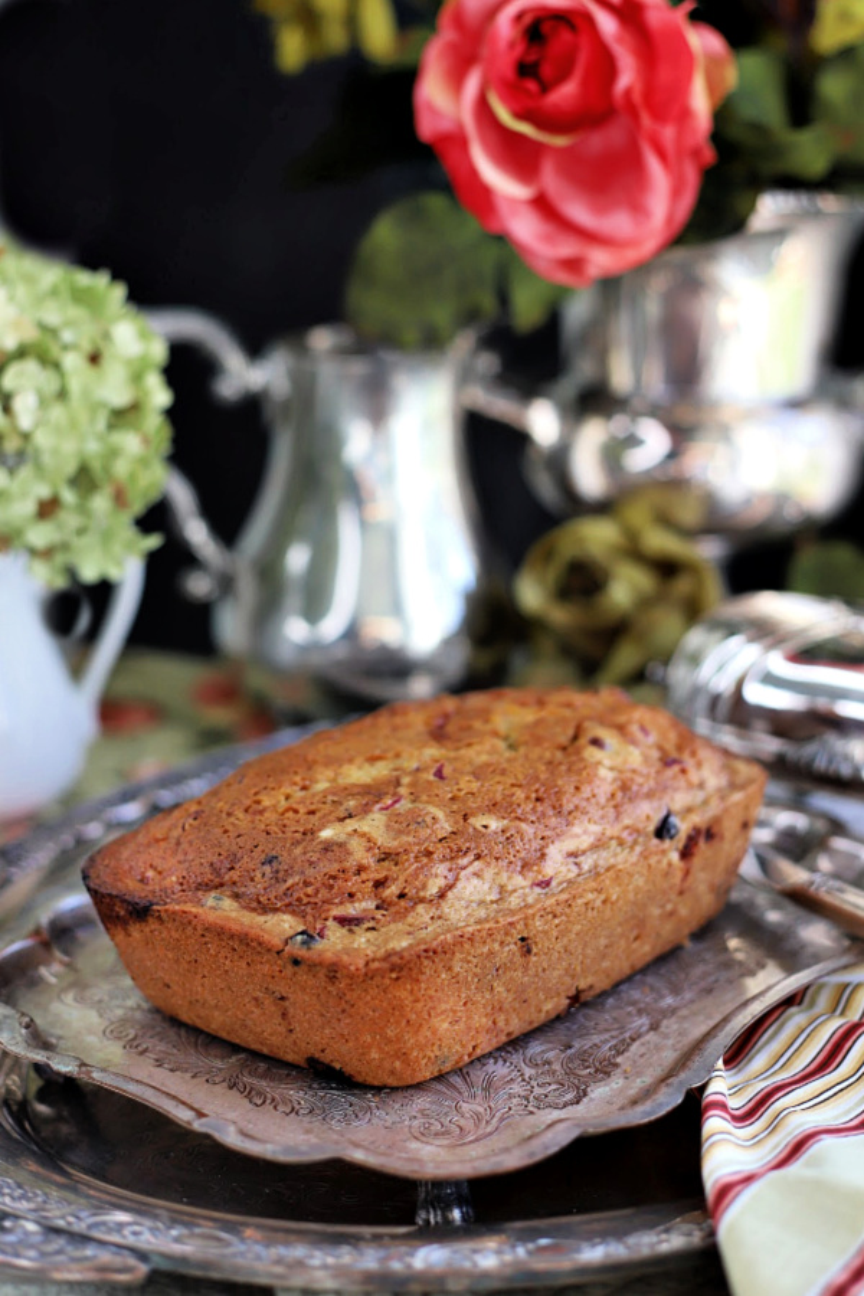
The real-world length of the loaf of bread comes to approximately 0.200 m.
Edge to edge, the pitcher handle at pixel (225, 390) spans 0.055 m.
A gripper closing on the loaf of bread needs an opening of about 0.110 m.
